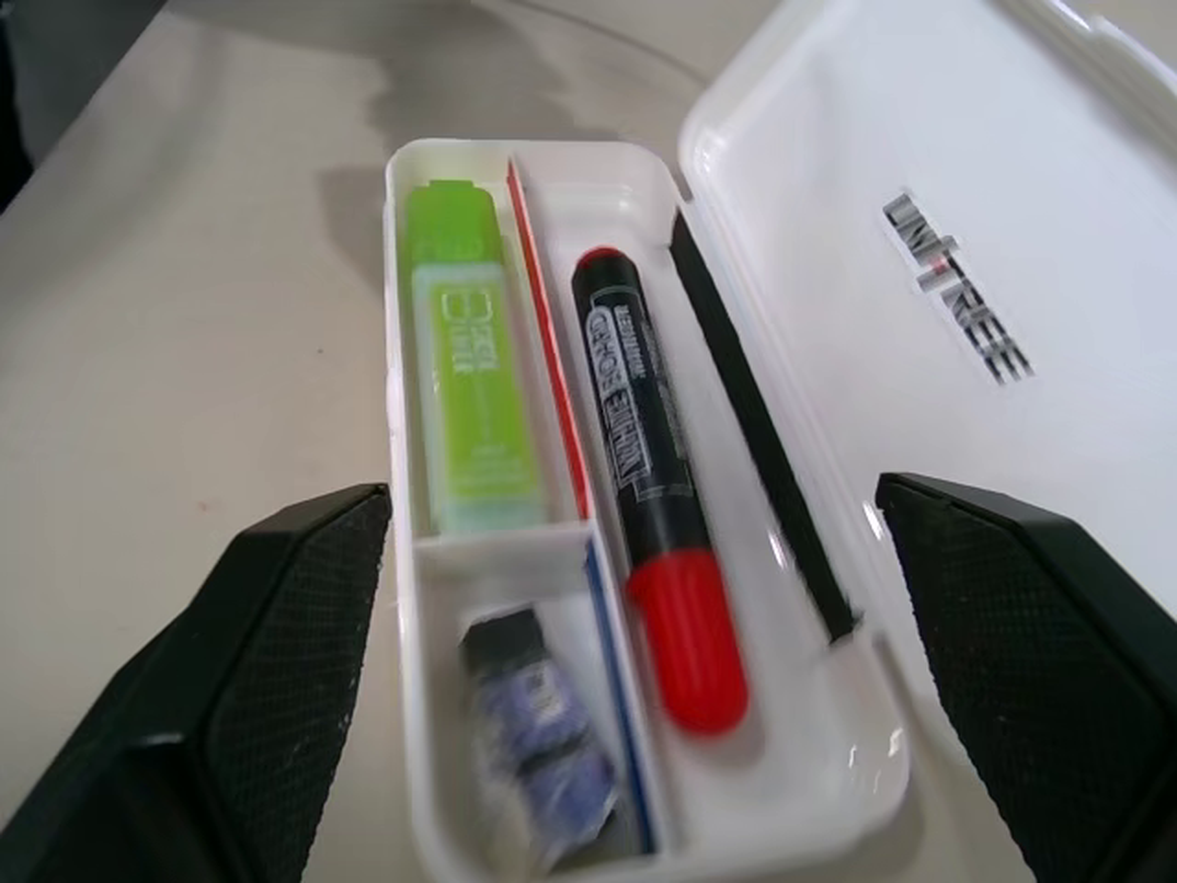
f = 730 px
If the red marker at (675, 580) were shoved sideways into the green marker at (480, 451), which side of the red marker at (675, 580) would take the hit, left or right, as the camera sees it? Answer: Left
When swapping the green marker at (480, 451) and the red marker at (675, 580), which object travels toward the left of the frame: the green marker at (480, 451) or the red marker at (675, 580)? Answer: The red marker
